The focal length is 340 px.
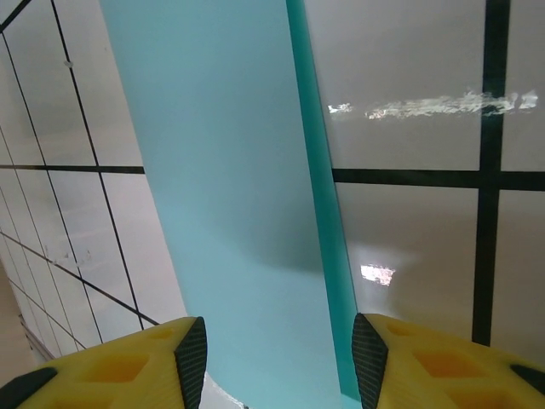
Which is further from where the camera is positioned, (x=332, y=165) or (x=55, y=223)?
(x=55, y=223)

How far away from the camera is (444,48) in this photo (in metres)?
0.07

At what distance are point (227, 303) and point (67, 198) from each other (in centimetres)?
17.6

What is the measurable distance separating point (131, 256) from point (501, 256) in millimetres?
193

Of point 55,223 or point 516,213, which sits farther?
point 55,223

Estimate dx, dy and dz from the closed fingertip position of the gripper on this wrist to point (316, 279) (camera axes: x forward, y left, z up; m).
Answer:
(0.019, -0.013, 0.011)

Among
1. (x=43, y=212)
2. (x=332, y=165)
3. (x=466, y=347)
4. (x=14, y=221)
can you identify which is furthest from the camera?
(x=14, y=221)

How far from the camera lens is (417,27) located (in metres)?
0.07

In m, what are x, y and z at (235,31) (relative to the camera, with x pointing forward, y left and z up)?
(0.104, 0.011, 0.055)

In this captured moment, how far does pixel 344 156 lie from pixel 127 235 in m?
0.16

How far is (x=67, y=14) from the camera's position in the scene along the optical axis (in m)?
0.17

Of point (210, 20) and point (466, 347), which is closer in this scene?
point (466, 347)

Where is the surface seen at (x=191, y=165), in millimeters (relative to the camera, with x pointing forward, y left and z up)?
(139, 33, 18)

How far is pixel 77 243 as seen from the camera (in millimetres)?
272

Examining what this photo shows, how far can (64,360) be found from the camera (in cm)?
6.7

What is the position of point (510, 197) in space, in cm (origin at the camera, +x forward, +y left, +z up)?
(7.0, -5.0, 0.2)

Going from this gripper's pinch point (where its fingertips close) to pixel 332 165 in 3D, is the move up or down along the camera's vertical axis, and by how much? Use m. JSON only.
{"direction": "up", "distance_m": 0.046}

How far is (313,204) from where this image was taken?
10.3cm

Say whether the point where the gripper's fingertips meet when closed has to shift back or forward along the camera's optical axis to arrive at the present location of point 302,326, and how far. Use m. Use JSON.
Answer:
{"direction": "forward", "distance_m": 0.030}

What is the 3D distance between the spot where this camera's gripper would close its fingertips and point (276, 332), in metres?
0.04

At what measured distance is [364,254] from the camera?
0.322ft

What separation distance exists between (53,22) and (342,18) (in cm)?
17.9

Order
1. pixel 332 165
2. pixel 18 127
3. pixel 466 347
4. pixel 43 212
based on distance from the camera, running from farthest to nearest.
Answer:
pixel 43 212, pixel 18 127, pixel 332 165, pixel 466 347

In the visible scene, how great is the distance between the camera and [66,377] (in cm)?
6.1

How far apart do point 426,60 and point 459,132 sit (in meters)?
0.02

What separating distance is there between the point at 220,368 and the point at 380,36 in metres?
0.17

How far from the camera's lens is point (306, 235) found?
0.357 ft
